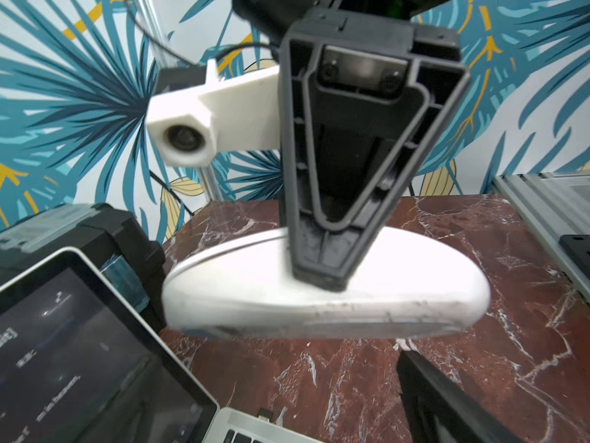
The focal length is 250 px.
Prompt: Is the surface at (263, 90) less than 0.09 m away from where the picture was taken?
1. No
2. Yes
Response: 1

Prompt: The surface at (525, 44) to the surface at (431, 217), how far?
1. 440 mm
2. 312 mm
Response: 2

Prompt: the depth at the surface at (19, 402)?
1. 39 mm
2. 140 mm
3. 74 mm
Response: 2

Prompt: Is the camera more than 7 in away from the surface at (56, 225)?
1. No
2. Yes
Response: 2

